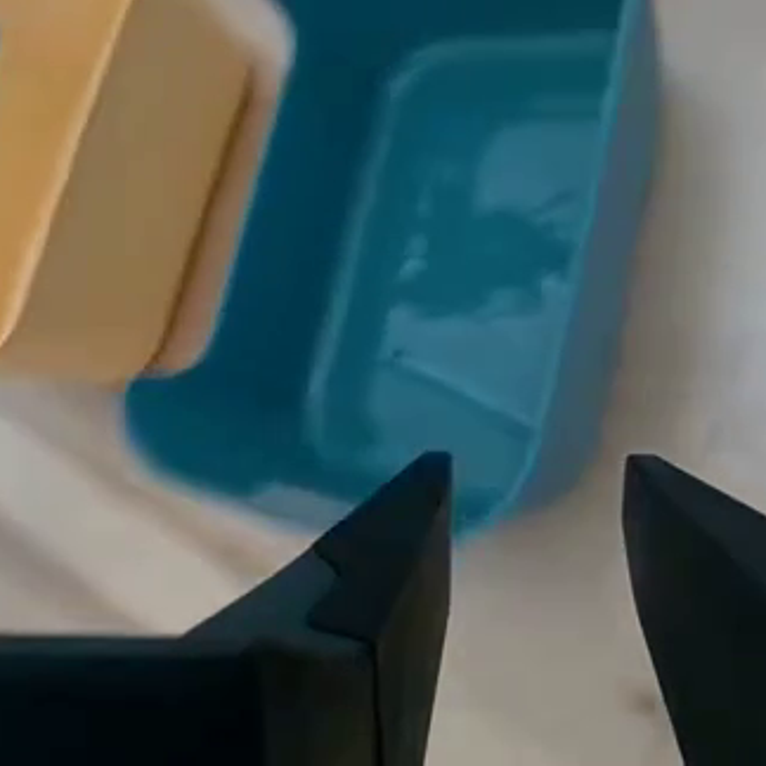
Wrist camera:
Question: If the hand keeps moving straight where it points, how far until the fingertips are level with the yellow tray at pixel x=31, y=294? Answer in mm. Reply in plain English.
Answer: The forward distance from the fingertips along the tool axis to the yellow tray at pixel x=31, y=294 is 180 mm.

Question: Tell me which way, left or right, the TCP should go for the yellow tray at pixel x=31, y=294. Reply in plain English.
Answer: To center on the yellow tray at pixel x=31, y=294, the arm must translate left.

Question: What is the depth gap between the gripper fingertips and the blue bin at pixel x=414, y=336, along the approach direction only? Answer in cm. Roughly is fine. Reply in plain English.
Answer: The gripper's remaining advance to be level with the blue bin at pixel x=414, y=336 is 18 cm.

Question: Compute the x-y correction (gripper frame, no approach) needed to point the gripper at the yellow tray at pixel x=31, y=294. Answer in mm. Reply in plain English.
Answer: Aligning the claw with the yellow tray at pixel x=31, y=294 in the tool frame takes 176 mm left and 27 mm down.

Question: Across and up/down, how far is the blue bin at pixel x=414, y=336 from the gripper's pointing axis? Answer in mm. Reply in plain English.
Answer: To line the gripper up with the blue bin at pixel x=414, y=336 in its own frame, it should move 31 mm left and 43 mm down.

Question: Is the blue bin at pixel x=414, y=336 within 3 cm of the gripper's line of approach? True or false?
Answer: False.

